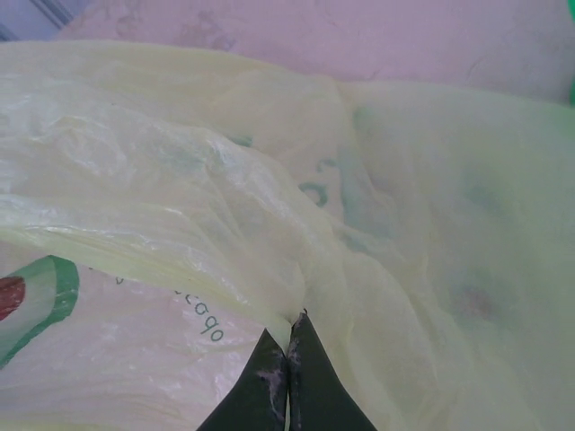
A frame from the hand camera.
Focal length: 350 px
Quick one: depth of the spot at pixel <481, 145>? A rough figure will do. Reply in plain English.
Looking through the camera, the spot at pixel <481, 145> is about 27 centimetres away.
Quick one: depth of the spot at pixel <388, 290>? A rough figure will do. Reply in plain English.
Looking through the camera, the spot at pixel <388, 290> is about 24 centimetres away.
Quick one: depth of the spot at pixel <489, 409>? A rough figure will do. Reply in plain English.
Looking through the camera, the spot at pixel <489, 409> is about 21 centimetres away.
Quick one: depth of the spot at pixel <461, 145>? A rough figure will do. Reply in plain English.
Looking through the camera, the spot at pixel <461, 145> is about 27 centimetres away.
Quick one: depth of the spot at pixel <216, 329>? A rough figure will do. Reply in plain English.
Looking through the camera, the spot at pixel <216, 329> is about 25 centimetres away.
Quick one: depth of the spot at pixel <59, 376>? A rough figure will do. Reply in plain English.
Looking through the camera, the spot at pixel <59, 376> is about 27 centimetres away.
